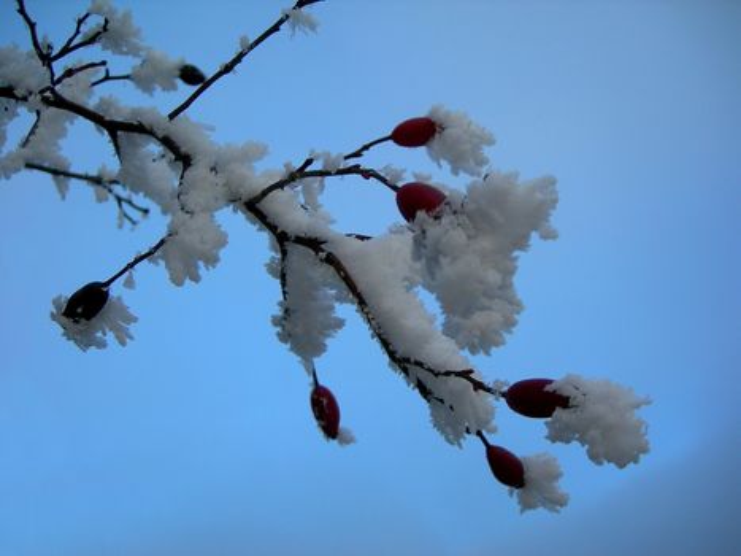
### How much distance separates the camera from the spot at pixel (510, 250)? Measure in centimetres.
26.6

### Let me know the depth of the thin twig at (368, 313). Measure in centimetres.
29.6

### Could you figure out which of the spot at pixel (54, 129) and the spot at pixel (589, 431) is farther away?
spot at pixel (54, 129)

